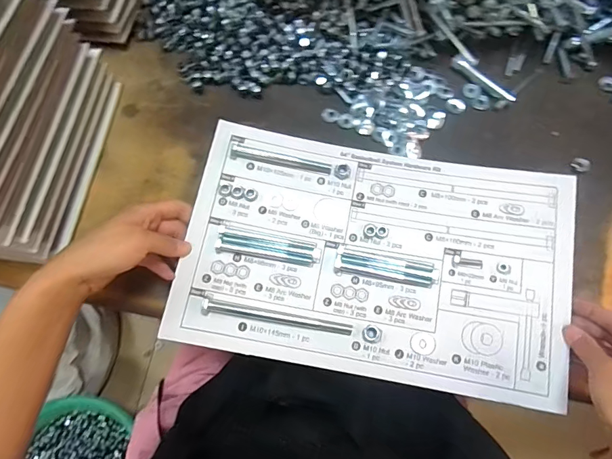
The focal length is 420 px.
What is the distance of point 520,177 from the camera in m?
0.446

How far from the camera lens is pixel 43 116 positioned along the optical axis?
440 mm

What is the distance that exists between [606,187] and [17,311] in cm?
59.7

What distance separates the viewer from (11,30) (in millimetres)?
385

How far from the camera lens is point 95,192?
519 mm

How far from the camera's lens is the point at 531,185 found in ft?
1.449

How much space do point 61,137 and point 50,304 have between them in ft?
0.658

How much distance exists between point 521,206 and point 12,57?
51.0 centimetres

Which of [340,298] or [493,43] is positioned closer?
[340,298]

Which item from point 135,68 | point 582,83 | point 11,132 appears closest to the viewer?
point 11,132

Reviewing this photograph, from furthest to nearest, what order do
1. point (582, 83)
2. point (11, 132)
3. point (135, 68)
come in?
point (135, 68) → point (582, 83) → point (11, 132)

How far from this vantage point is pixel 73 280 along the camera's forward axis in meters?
0.365

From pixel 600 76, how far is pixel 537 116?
0.103 meters

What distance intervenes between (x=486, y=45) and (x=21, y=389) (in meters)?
0.616

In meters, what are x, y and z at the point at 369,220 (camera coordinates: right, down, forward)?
(0.070, -0.010, 0.456)

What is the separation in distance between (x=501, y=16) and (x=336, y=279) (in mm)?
364

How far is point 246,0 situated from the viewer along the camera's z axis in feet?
1.725

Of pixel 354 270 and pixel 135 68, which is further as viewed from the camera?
pixel 135 68

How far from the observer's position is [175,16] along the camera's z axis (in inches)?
22.34

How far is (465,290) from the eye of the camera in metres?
0.423

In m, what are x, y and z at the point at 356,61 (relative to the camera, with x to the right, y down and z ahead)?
(0.062, -0.204, 0.506)

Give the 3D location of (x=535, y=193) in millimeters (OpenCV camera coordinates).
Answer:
(248, -38, 438)
